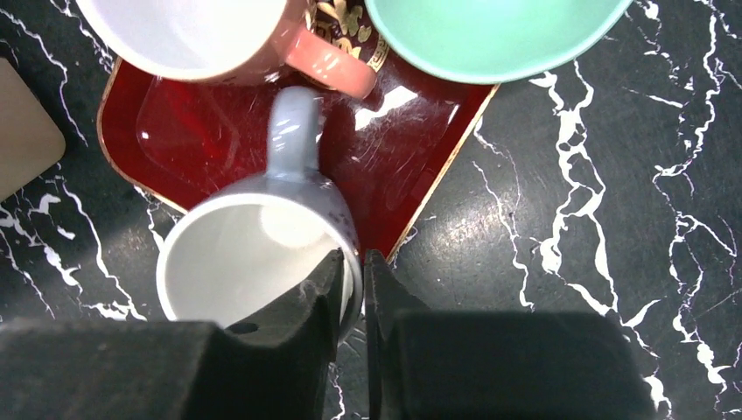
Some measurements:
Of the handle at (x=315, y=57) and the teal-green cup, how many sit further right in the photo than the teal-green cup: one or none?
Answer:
none
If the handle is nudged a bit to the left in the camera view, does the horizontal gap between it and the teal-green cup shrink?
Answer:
no
